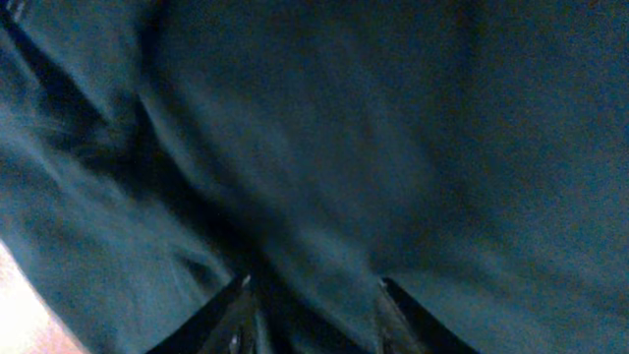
The estimated depth of the point at <575, 144> from the camera is 0.092 meters.
The point at <522, 155> is at a depth of 0.096 meters.
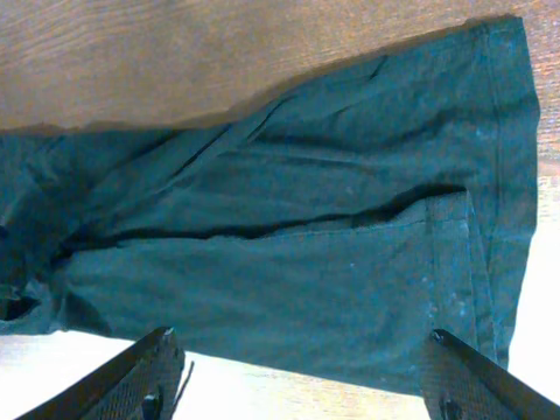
The estimated depth of the point at <503, 385> from the camera is 0.062 meters.
The point at <28, 46> is at a depth of 0.374 meters.
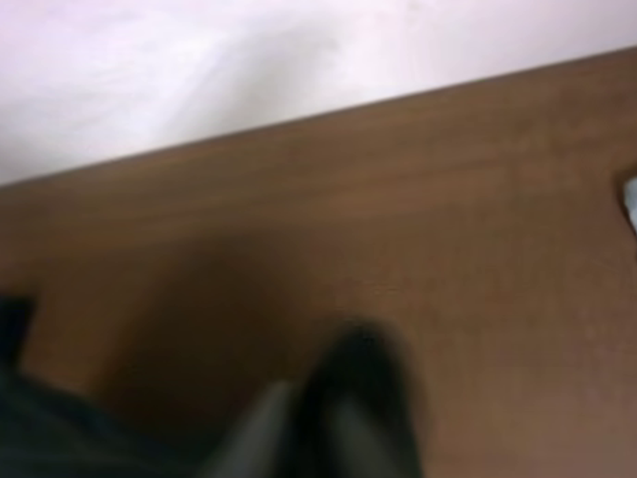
The estimated depth of the point at <370, 70> from the camera is 0.489 meters.
The point at <515, 297> is at a depth of 0.398 meters.
